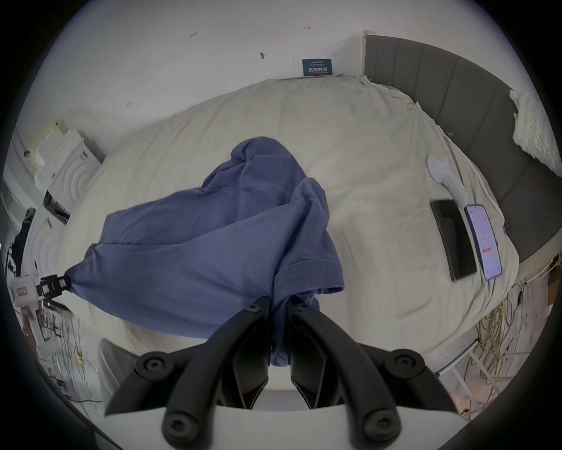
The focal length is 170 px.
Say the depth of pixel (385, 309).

17.7 cm

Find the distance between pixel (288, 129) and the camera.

37.3 cm

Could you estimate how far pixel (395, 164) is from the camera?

27.2 cm

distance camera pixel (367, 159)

28.9 cm

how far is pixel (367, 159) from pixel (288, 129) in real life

20.5 cm

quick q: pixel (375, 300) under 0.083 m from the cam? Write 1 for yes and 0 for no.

0

